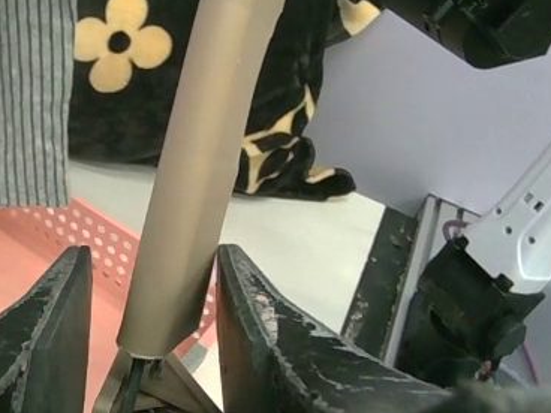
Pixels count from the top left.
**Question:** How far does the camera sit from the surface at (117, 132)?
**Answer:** 71.5 centimetres

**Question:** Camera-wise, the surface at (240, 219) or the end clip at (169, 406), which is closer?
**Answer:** The end clip at (169, 406)

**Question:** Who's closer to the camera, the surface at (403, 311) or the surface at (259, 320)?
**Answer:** The surface at (259, 320)

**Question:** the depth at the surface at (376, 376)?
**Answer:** 8.5 centimetres

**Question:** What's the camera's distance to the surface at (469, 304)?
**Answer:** 56.7 centimetres

